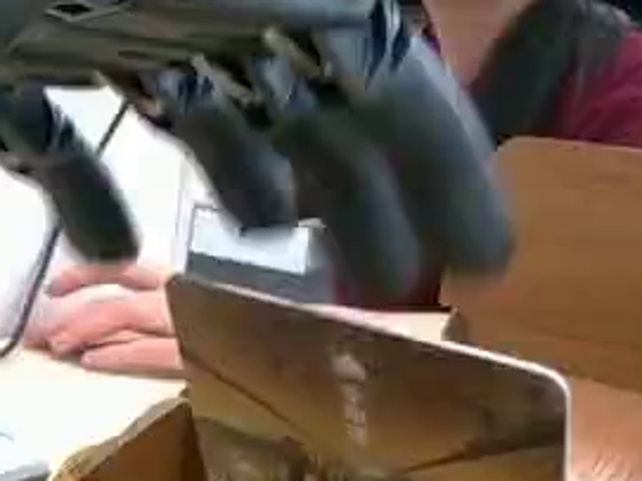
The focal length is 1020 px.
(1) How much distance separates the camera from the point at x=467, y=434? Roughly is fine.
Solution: 0.12 meters.
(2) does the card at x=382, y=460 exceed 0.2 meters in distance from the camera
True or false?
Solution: false
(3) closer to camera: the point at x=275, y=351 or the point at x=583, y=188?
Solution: The point at x=275, y=351 is closer to the camera.
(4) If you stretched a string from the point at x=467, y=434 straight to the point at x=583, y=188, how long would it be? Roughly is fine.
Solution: roughly 0.17 meters
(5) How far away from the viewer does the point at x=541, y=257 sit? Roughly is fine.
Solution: Around 0.28 meters.
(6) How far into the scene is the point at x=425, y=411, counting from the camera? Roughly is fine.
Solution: 0.12 meters.
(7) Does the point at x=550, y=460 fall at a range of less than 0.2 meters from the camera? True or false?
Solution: true
